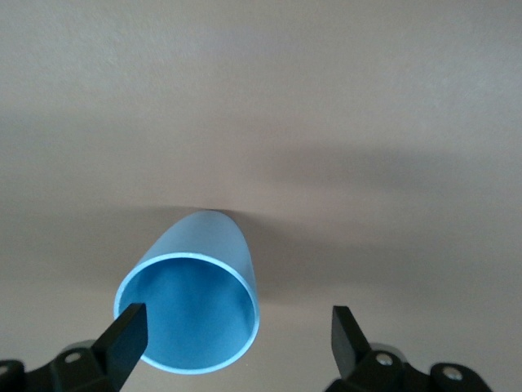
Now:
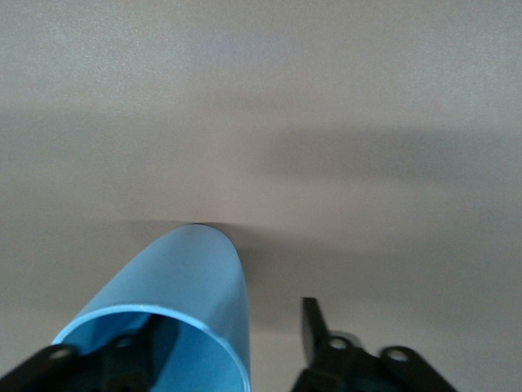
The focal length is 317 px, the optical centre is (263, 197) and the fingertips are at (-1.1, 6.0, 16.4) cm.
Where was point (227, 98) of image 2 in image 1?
[240, 112]
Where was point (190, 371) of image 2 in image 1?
[205, 321]
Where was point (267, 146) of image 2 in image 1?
[270, 152]
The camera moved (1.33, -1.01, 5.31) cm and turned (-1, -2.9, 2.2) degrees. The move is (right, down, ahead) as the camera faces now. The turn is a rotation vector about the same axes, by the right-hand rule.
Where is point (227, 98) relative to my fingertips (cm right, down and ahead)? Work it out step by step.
Same point in image 1: (240, 112)
Lens distortion: small
Without the rotation = (240, 112) rotated by (1, 2.9, -2.2) degrees = (253, 107)
Parallax in x = 253 - 227 = 26 px
Pixels from centre = 253 - 263 = -10 px
Depth = (focal length · move right - pixels from centre · move ahead) / parallax = (317 · 1.33 - (-10) · 5.31) / 26 = (421.61 - (-53.1)) / 26 = 474.71 / 26 = 18.3 cm
Right of the camera = (x - centre x) · depth / focal length = (227 - 263) · 18.3 / 317 = -2.1 cm
Down from the camera = (y - centre y) · depth / focal length = (98 - 197) · 18.3 / 317 = -5.7 cm
From the fingertips = (right, down, depth) - fingertips = (-2.1, -5.7, 18.3) - (-1.1, 6.0, 16.4) = (-1.0, -11.7, 1.9) cm
Would closing now pinch that exact spot? no
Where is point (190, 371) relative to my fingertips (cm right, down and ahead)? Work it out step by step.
Same point in image 1: (205, 321)
Lens distortion: small
Without the rotation = (205, 321) rotated by (1, 2.9, -2.2) degrees = (226, 316)
Parallax in y = 316 - 371 = -55 px
Pixels from centre = 316 - 197 = 119 px
Depth = (focal length · move down - pixels from centre · move ahead) / parallax = (317 · (-1.01) - 119 · 5.31) / (-55) = (-320.17 - 631.89) / (-55) = -952.06 / (-55) = 17.3 cm
Right of the camera = (x - centre x) · depth / focal length = (190 - 263) · 17.3 / 317 = -4.0 cm
Down from the camera = (y - centre y) · depth / focal length = (371 - 197) · 17.3 / 317 = 9.5 cm
From the fingertips = (right, down, depth) - fingertips = (-4.0, 9.5, 17.3) - (-1.1, 6.0, 16.4) = (-2.9, 3.5, 0.9) cm
Would closing now pinch that exact spot? no
